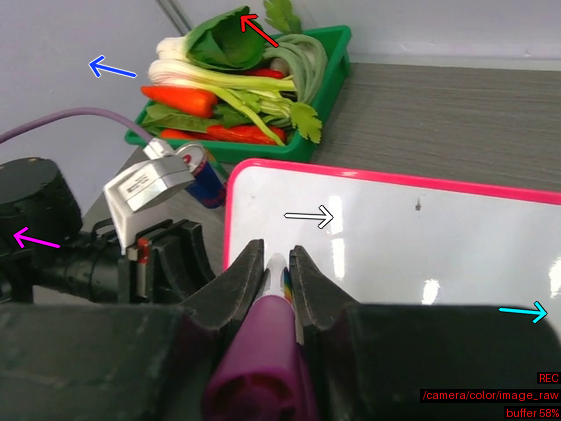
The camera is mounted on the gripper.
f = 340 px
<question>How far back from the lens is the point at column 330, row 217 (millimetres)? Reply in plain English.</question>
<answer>223 mm.</answer>
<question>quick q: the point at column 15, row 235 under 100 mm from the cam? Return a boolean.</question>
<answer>False</answer>
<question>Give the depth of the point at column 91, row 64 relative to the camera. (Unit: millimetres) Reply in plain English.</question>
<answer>Around 653 mm.</answer>
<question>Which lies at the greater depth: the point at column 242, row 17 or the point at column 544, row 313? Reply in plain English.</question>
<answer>It would be the point at column 242, row 17.</answer>
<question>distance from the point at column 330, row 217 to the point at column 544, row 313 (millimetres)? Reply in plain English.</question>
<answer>Best guess: 121 mm.</answer>
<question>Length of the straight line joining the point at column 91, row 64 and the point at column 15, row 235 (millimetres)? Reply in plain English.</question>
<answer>526 mm</answer>
